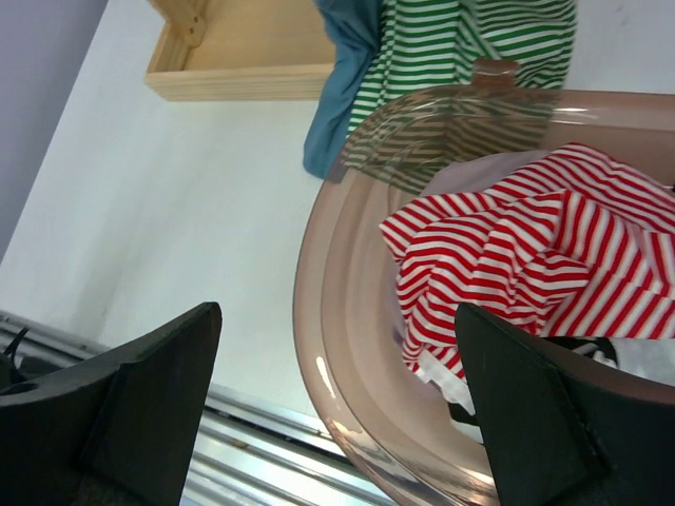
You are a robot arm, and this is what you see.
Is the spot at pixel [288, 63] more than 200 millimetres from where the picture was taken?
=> Yep
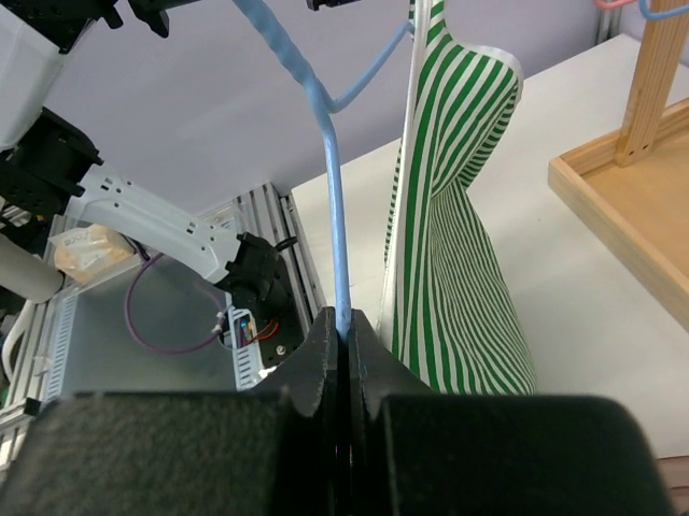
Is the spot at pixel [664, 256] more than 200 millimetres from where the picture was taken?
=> Yep
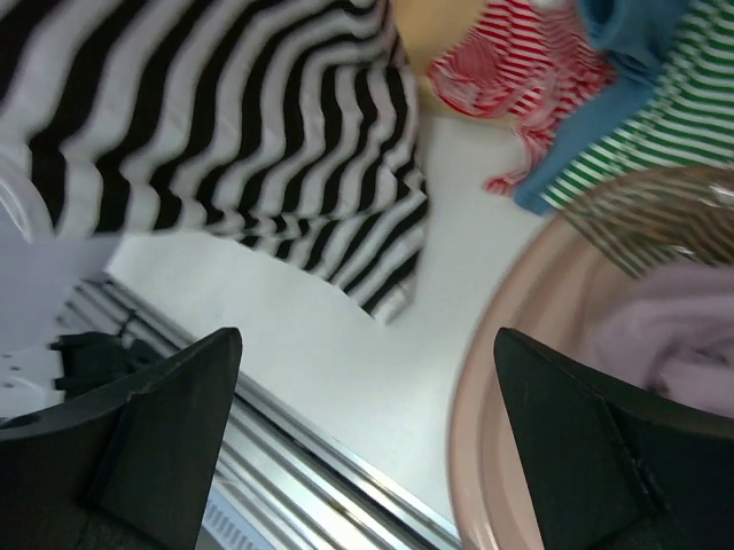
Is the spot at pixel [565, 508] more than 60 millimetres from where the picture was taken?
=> Yep
